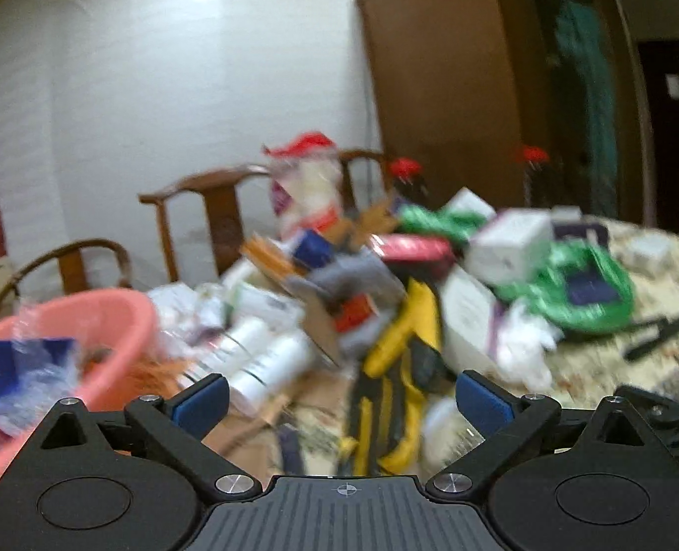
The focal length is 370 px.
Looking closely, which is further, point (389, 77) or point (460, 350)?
point (389, 77)

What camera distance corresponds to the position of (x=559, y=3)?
34.54 inches

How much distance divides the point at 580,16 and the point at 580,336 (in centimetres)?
138.3

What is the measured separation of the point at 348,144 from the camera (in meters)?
1.563

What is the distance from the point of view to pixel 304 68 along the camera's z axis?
140.2cm

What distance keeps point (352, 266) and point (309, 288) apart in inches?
1.86

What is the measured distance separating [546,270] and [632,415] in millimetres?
295

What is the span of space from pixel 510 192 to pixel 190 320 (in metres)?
0.940

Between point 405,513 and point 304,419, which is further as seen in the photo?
point 304,419

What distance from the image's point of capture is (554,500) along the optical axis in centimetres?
4.7

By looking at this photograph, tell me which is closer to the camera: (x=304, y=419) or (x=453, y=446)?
(x=453, y=446)

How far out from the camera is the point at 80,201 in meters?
1.233

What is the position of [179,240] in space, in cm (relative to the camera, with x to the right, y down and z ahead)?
(-63.3, -14.0, 137.1)

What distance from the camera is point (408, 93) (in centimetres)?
133.3

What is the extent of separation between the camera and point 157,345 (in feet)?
1.185

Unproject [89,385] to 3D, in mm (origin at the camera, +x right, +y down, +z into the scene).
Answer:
(-136, 59, 162)

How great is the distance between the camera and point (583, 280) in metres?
0.328

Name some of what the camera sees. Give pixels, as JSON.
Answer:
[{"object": "pink basin", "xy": [131, 318]}]
